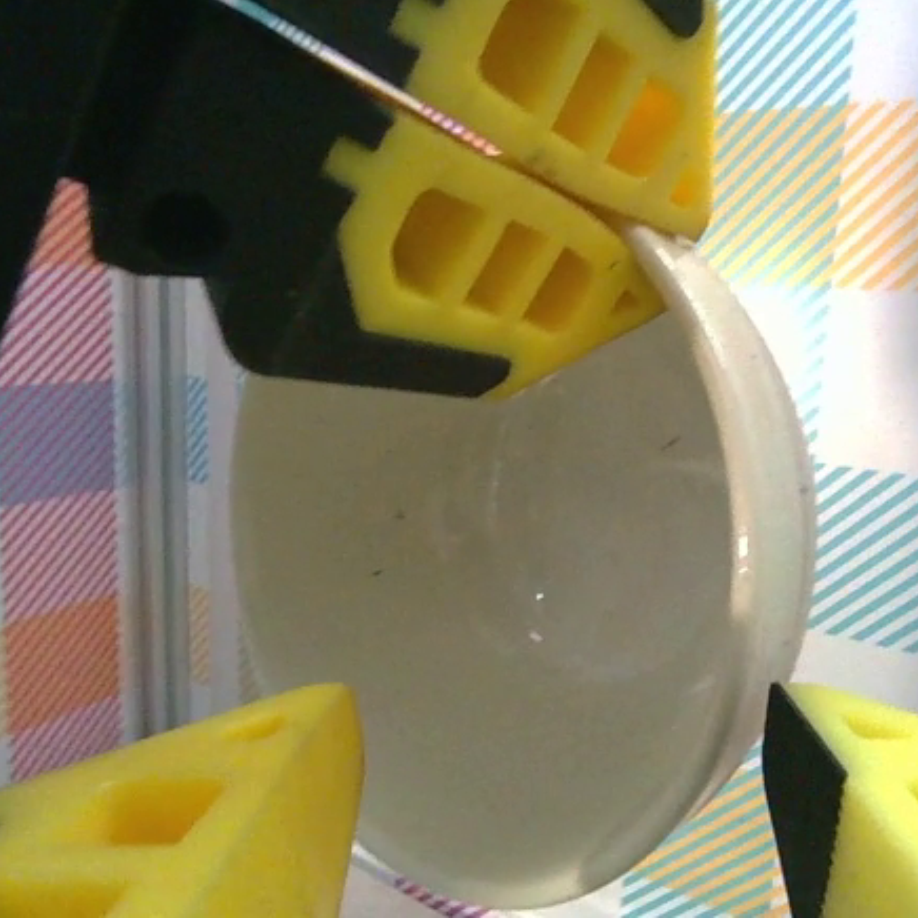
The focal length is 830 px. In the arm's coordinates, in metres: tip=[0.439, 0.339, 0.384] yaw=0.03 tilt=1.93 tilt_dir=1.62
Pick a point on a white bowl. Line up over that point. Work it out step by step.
White bowl: at (550, 582)
Spot straight below the gripper: (565, 727)
Offset right in the image ≈ -0.003 m
Offset up in the image ≈ 0.076 m
Image right, in the arm's axes = (cos(yaw), sin(yaw)) = (cos(0.03), sin(0.03)) = (1.000, 0.030)
Image up, in the arm's axes = (-sin(yaw), cos(yaw)) = (-0.030, 1.000)
Move = offset right × image right + offset up × image up = -0.003 × (1.000, 0.030) + 0.076 × (-0.030, 1.000) = (-0.005, 0.076) m
Goal = tip + move = (0.439, 0.339) + (-0.005, 0.076) = (0.434, 0.415) m
Distance to move = √((-0.005)² + 0.076²) = 0.076 m
Lined up before the move (within 0.02 m)? 0.076 ≥ 0.02, so no
